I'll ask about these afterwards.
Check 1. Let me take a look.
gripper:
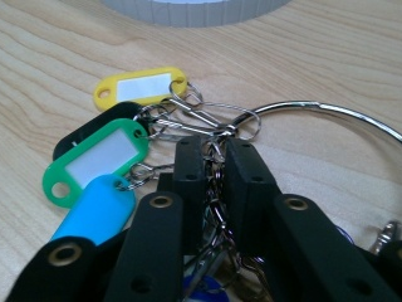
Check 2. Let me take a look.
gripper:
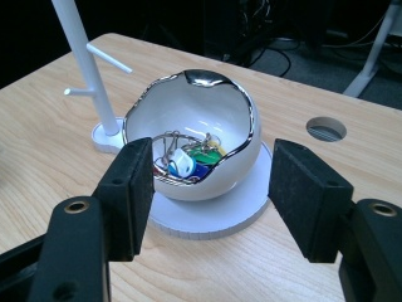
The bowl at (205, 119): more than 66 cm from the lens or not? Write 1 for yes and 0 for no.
0

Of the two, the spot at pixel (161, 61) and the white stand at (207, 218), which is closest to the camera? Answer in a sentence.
I'd say the white stand at (207, 218).

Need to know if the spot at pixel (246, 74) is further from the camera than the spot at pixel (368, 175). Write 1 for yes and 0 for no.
1

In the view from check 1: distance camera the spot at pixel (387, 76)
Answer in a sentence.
It's 14.2 cm away.

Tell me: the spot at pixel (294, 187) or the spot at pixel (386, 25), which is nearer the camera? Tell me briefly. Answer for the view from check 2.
The spot at pixel (294, 187), it seems.

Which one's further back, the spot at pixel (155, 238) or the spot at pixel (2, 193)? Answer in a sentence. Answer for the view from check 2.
My answer is the spot at pixel (2, 193).

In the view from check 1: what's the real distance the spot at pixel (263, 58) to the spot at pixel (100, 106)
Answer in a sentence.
I get 8.9 cm.

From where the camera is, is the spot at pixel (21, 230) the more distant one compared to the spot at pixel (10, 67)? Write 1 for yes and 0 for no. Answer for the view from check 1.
0

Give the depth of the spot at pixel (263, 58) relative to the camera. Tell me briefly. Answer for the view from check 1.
Somewhere near 14.8 cm.

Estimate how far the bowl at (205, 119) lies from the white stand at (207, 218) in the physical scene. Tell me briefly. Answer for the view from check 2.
About 11.5 cm, straight-line.

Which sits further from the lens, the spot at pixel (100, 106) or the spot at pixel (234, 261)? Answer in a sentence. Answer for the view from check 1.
The spot at pixel (100, 106), it's more distant.

